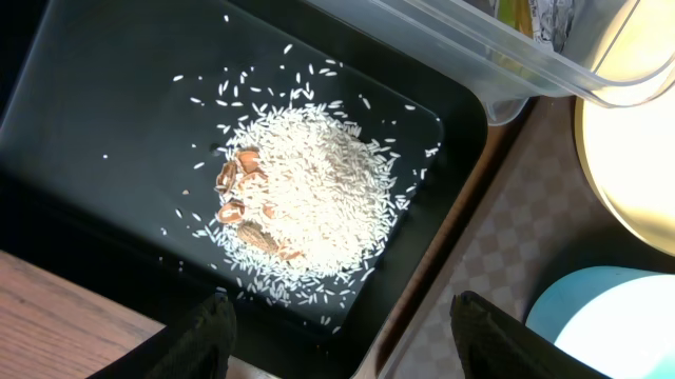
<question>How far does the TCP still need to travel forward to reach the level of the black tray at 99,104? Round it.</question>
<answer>0.14 m.</answer>
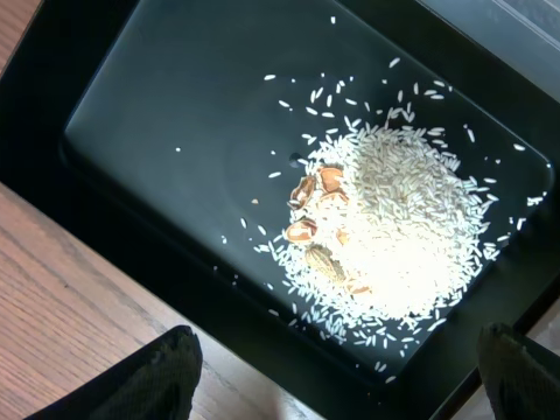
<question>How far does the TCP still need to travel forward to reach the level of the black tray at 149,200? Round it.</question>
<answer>0.13 m.</answer>
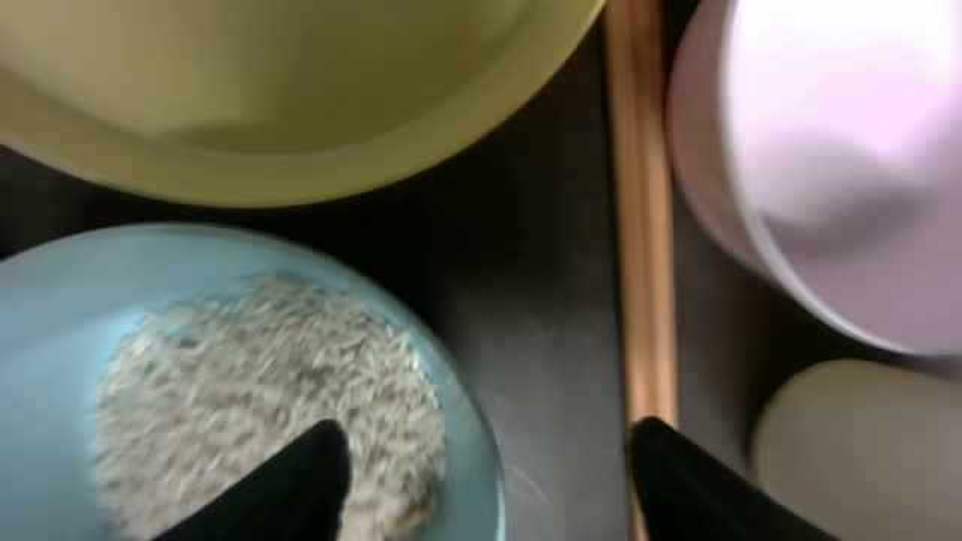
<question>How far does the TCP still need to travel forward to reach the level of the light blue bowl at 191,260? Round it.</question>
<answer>0.03 m.</answer>
